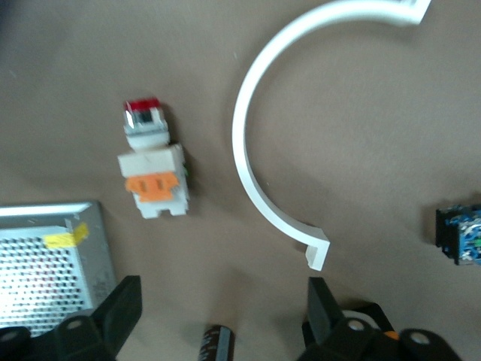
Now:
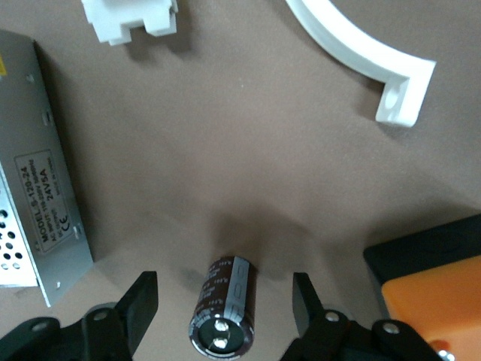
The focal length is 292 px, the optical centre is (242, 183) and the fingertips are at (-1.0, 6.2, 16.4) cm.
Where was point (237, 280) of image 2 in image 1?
[221, 347]
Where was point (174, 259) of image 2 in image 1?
[182, 326]
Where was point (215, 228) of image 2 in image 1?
[209, 306]
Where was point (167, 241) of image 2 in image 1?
[177, 316]
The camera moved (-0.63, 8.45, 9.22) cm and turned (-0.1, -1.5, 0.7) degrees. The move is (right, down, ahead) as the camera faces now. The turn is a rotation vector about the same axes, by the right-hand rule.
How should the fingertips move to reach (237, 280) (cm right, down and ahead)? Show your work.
Same point in image 1: (221, 347)
Lens distortion: small
Without the rotation = (221, 347) rotated by (0.1, 1.5, -0.7) degrees = (231, 346)
Shift in y = 346 - 280 = 66 px
Pixels from centre = 346 - 183 = 163 px
Depth = (focal length * move down - pixels from centre * move ahead) / shift = (292 * 8.45 - 163 * 9.22) / 66 = (2467.4 - 1502.86) / 66 = 964.54 / 66 = 14.6 cm
Right of the camera = (x - centre x) * depth / focal length = (237 - 242) * 14.6 / 292 = -0.2 cm
Down from the camera = (y - centre y) * depth / focal length = (280 - 183) * 14.6 / 292 = 4.9 cm
From the fingertips = (right, down, depth) - fingertips = (-0.2, 4.9, 14.6) - (-1.0, 6.2, 16.4) = (0.8, -1.3, -1.8) cm
Would the fingertips close on that exact spot? maybe
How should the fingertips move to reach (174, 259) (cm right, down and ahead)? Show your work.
Same point in image 1: (182, 326)
Lens distortion: small
Without the rotation = (182, 326) rotated by (0.1, 1.5, -0.7) degrees = (192, 325)
Shift in y = 325 - 259 = 66 px
Pixels from centre = 325 - 183 = 142 px
Depth = (focal length * move down - pixels from centre * move ahead) / shift = (292 * 8.45 - 142 * 9.22) / 66 = (2467.4 - 1309.24) / 66 = 1158.16 / 66 = 17.5 cm
Right of the camera = (x - centre x) * depth / focal length = (174 - 242) * 17.5 / 292 = -4.1 cm
Down from the camera = (y - centre y) * depth / focal length = (259 - 183) * 17.5 / 292 = 4.6 cm
From the fingertips = (right, down, depth) - fingertips = (-4.1, 4.6, 17.5) - (-1.0, 6.2, 16.4) = (-3.1, -1.6, 1.1) cm
Would the fingertips close on that exact spot? maybe
